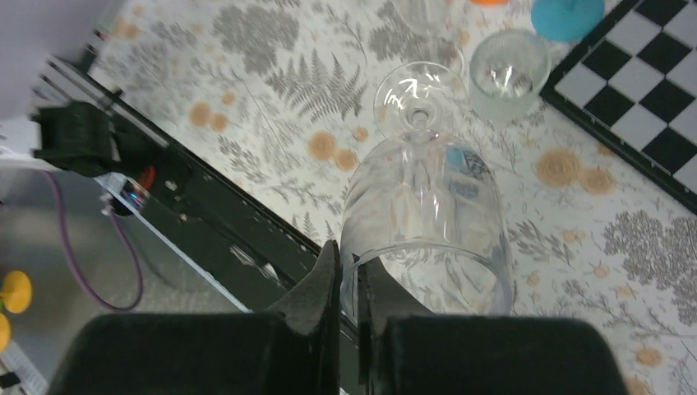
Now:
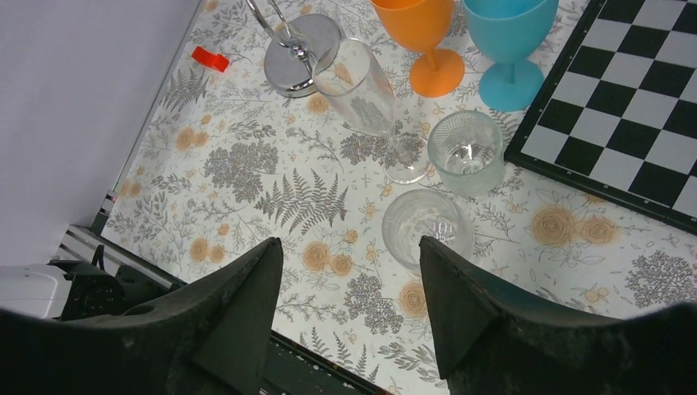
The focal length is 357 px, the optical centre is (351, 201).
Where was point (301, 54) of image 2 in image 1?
out of view
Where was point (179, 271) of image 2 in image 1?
[176, 132]
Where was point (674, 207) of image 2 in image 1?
[674, 175]
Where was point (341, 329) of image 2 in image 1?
[334, 219]
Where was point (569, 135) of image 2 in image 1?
[607, 82]
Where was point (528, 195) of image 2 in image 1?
[545, 133]
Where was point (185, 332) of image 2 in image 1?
on the gripper
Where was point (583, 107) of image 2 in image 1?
[632, 55]
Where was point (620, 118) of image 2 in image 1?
[664, 76]
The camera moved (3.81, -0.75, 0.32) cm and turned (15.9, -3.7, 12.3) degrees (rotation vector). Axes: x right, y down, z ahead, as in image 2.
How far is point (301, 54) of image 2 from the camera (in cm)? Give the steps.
Same point in image 1: out of view, so can't triangulate
Depth by eye ≈ 56.3 cm
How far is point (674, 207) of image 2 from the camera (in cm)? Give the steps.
Same point in image 1: (674, 175)
Lens distortion: small
Without the rotation = (674, 175) rotated by (-15.9, 3.7, -12.3) degrees = (712, 200)
Disparity in x = 712 − 674 = 38 px
Pixels from centre = 712 − 351 = 361 px
Depth = (focal length × move right − pixels from centre × move ahead) / disparity = (357 × 3.81 − 361 × 0.32) / 38 = (1360.17 − 115.52) / 38 = 1244.65 / 38 = 32.8 cm
